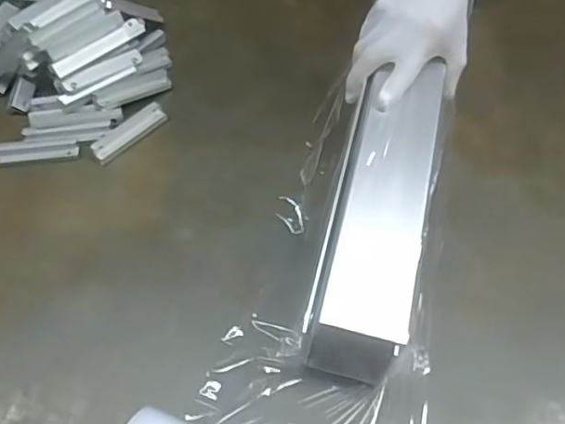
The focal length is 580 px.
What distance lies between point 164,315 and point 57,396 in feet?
0.395

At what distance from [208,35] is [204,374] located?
483 millimetres

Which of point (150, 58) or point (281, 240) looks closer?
point (281, 240)

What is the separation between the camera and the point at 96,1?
689 millimetres

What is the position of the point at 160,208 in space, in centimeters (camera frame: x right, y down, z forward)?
(-13.5, -0.4, 63.3)

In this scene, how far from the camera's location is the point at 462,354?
0.553m

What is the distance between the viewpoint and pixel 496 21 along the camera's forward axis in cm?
82.0

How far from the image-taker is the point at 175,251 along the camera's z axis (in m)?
0.607

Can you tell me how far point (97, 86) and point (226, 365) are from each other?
0.361 meters

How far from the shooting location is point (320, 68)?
76.2 centimetres

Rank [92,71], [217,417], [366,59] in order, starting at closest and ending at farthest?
[217,417] < [366,59] < [92,71]

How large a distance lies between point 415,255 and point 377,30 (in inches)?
9.81

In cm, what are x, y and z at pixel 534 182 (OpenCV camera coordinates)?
(28.9, -3.4, 66.8)

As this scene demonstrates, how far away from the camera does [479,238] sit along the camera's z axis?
0.603 meters

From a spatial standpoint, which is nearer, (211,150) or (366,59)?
(366,59)

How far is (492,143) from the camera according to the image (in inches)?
28.34

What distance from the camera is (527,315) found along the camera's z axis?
22.43 inches

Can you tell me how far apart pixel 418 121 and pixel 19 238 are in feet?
1.419

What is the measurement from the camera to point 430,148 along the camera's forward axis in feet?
1.867

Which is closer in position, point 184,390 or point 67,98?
point 184,390

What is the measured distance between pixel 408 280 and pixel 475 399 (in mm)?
140

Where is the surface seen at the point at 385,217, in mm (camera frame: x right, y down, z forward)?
(93, 5, 525)

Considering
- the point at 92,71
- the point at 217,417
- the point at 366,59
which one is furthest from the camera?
the point at 92,71
